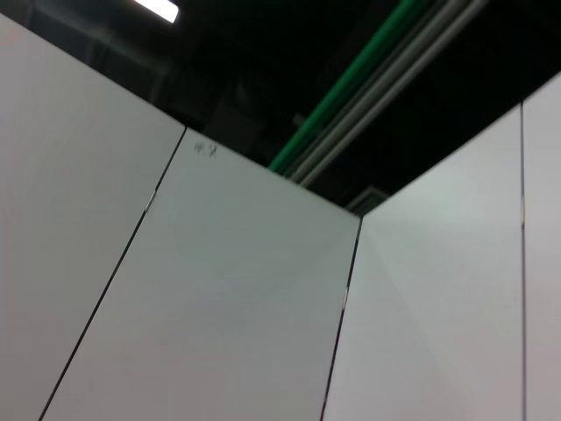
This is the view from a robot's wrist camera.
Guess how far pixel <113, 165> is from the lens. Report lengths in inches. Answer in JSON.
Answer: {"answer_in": 32.1}
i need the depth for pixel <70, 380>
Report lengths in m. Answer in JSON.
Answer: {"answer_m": 0.693}
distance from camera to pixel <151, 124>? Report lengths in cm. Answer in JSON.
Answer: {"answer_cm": 86.1}
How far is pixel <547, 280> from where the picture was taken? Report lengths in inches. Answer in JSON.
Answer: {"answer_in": 21.1}
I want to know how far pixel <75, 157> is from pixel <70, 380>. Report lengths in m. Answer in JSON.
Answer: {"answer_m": 0.318}
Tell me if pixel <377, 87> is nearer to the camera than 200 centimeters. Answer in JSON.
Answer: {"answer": true}
